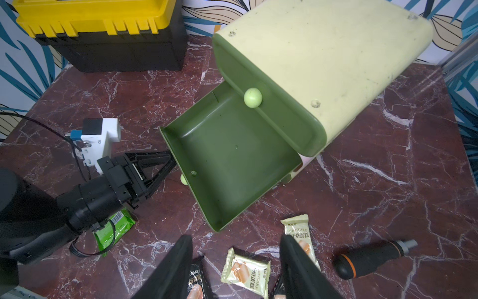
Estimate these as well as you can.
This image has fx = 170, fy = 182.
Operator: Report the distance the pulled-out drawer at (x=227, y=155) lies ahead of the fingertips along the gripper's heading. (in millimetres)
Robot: 227 mm
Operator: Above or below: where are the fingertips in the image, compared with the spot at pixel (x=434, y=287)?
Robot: Above
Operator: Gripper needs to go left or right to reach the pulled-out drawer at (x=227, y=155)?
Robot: Left
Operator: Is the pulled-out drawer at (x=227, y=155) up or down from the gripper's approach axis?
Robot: Down
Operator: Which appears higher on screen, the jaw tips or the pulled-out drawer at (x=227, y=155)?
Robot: The pulled-out drawer at (x=227, y=155)
